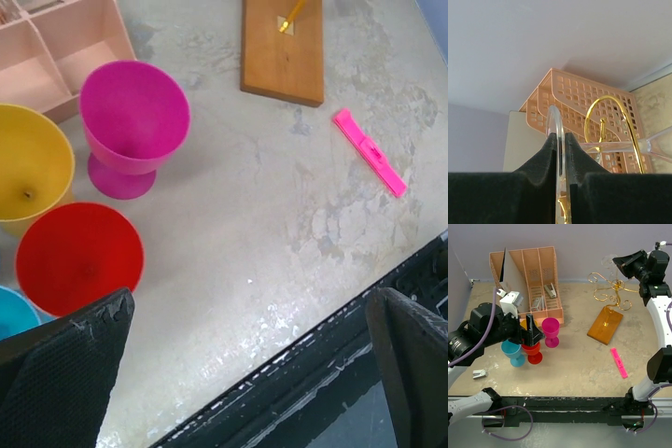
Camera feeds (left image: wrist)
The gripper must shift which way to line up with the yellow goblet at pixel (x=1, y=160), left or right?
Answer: Confirmed: left.
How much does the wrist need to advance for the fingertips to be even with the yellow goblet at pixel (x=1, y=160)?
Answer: Looks like 176 mm.
